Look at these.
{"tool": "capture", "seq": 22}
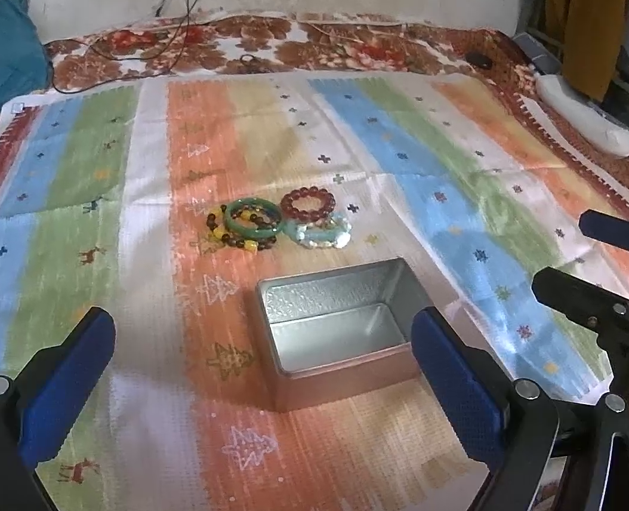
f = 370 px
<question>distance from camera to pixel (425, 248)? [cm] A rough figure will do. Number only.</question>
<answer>45</answer>
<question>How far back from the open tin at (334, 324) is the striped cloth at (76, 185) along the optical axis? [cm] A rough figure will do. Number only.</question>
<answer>8</answer>
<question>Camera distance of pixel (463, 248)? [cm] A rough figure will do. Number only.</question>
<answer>46</answer>
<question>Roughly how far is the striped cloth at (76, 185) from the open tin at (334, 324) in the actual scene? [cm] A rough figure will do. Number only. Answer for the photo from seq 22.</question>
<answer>40</answer>
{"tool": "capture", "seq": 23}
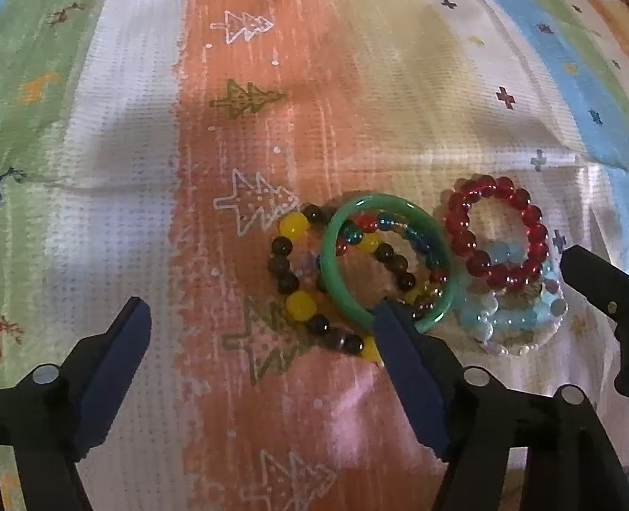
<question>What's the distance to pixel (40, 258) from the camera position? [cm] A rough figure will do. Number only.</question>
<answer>14</answer>
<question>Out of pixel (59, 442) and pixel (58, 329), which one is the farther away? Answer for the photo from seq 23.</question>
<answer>pixel (58, 329)</answer>
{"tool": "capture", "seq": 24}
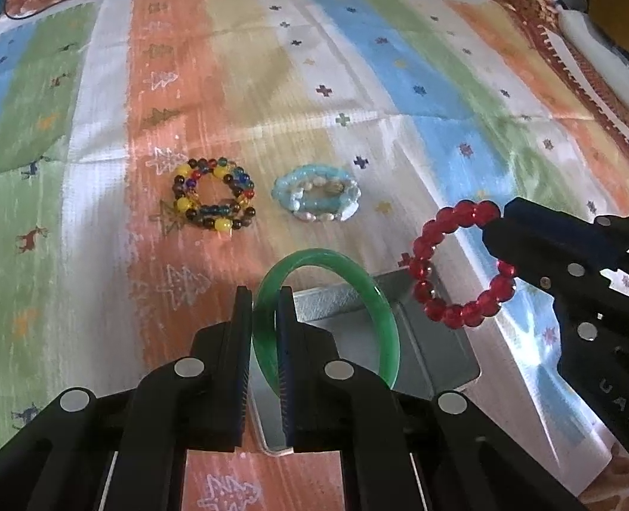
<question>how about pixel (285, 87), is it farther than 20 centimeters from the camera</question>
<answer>yes</answer>
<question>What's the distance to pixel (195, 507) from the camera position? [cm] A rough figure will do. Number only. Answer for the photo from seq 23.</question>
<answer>13</answer>
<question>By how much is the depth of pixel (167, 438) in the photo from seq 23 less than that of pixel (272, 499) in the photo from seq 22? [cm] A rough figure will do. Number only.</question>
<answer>9</answer>
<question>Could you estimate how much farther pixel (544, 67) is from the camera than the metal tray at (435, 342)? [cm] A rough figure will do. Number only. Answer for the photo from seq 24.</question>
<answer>36</answer>
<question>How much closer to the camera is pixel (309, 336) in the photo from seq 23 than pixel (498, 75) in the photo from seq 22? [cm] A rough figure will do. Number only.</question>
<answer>80</answer>
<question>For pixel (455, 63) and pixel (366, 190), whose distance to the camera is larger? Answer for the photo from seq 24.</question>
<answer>pixel (455, 63)</answer>
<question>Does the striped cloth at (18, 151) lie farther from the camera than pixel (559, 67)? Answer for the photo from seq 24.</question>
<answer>no</answer>
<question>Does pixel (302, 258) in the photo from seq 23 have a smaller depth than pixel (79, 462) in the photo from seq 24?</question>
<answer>no</answer>
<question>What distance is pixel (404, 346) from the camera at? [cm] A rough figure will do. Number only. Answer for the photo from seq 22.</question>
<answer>27</answer>
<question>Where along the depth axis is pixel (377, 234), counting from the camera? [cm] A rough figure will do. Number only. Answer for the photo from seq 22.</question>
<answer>45</answer>
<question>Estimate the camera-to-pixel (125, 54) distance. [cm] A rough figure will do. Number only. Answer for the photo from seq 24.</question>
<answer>39</answer>
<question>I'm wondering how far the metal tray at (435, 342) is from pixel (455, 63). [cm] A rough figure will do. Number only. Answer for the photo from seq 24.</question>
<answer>48</answer>
